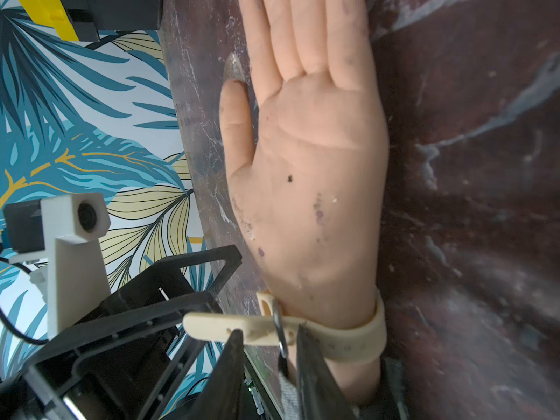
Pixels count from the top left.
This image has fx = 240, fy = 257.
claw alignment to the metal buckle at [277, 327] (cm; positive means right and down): (0.3, -0.5)
